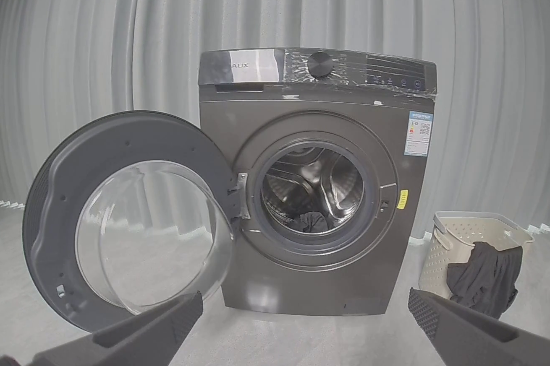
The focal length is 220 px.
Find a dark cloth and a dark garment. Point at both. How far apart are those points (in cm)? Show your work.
Dark cloth: at (307, 222), depth: about 77.0 cm
Dark garment: at (481, 285), depth: about 52.9 cm
Offset in the image plane: about 58.6 cm
Depth offset = 77.0 - 52.9 = 24.1 cm
Straight-line distance = sqrt(offset in the image plane^2 + depth offset^2) = sqrt(58.6^2 + 24.1^2) = 63.4 cm
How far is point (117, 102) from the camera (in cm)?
92.8
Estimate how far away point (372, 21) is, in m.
0.833
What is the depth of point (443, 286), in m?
0.646
